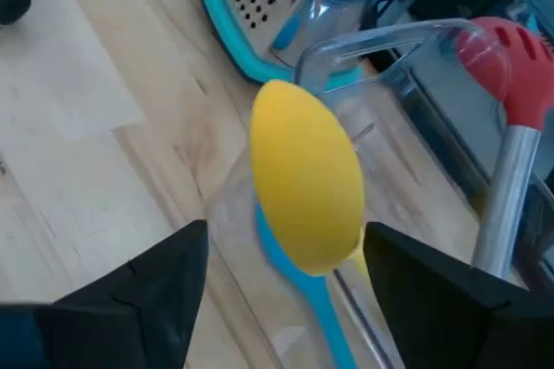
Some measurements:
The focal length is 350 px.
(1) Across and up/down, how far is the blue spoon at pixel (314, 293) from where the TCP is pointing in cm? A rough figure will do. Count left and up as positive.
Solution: [-2, -8]
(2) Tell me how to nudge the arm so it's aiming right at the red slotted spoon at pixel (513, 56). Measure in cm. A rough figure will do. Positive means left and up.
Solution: [-14, 5]
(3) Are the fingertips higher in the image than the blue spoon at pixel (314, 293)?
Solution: yes
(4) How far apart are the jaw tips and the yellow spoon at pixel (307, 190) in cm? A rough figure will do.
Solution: 3
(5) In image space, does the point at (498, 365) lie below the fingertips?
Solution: yes
